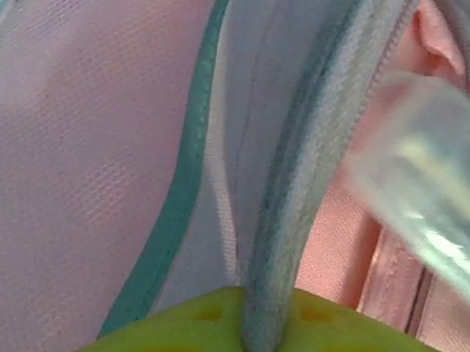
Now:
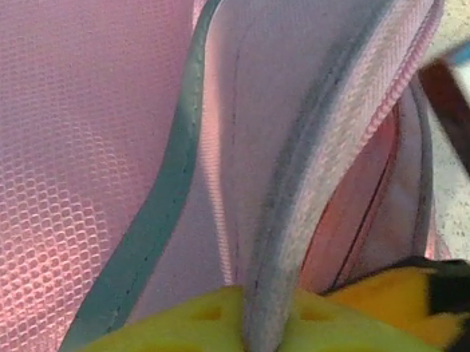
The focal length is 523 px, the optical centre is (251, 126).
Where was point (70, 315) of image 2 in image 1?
hidden
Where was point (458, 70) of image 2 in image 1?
moved
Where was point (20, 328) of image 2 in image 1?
hidden
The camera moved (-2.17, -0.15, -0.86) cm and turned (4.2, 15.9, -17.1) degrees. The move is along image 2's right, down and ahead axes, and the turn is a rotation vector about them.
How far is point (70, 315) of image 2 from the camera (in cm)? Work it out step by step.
Same point in image 1: hidden, so can't triangulate
Depth by eye ≈ 14.2 cm
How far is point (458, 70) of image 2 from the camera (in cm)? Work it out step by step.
Same point in image 1: it moved, so can't triangulate
Depth by eye ≈ 12.2 cm
